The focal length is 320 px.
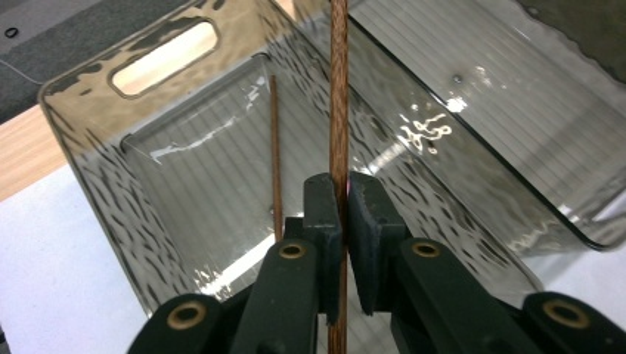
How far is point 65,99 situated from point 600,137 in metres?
0.38

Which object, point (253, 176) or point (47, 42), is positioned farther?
point (47, 42)

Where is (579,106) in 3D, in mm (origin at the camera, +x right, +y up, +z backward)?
(210, 56, -250)

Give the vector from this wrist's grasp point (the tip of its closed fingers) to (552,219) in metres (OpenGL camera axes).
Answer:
(0.108, -0.013, -0.042)

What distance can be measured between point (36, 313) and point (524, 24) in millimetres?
449

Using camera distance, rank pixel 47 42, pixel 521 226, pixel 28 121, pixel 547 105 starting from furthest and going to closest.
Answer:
pixel 47 42 > pixel 28 121 > pixel 547 105 > pixel 521 226

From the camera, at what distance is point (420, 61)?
274 millimetres

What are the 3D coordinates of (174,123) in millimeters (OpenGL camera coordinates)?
(-116, 46, -269)

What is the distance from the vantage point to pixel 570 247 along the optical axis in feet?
0.51

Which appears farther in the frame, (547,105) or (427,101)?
(547,105)

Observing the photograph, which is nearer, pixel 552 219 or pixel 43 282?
pixel 552 219

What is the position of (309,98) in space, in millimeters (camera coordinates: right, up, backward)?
(-3, 64, -261)

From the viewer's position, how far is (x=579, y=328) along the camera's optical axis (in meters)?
0.05

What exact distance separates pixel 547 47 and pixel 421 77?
0.360 feet

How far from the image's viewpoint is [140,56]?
0.22 m

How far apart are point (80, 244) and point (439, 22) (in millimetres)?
350

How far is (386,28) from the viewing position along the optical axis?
28.8 cm

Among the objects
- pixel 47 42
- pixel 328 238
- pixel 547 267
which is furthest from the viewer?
pixel 47 42

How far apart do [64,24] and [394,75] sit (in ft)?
5.15

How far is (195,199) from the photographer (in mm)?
245

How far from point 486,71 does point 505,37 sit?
42 millimetres

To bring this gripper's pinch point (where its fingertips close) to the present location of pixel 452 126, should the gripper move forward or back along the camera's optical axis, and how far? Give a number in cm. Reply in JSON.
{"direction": "forward", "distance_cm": 6.5}

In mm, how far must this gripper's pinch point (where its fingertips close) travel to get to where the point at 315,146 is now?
144

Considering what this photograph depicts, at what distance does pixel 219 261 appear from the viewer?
22.8 centimetres

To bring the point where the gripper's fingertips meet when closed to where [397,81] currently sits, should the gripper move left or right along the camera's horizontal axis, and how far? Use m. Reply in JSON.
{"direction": "right", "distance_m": 0.043}

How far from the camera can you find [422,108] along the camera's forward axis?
192mm

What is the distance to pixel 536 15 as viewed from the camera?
27.1 centimetres
